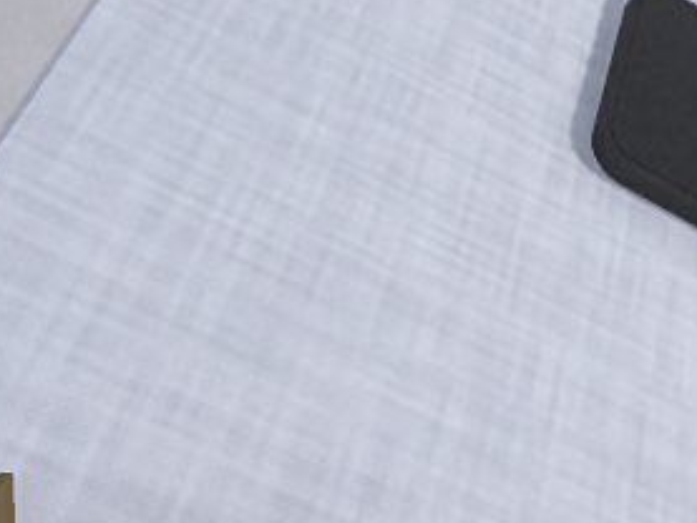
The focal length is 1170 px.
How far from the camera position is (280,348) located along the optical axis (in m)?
0.22

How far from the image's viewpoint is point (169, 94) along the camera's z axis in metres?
0.24

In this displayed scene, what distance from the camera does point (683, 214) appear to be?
27.8 cm

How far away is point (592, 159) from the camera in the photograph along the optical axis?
0.920 feet

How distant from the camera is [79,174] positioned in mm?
223

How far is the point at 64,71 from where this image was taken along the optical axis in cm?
23.4

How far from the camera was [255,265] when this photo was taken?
0.744 ft

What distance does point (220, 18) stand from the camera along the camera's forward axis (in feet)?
0.85
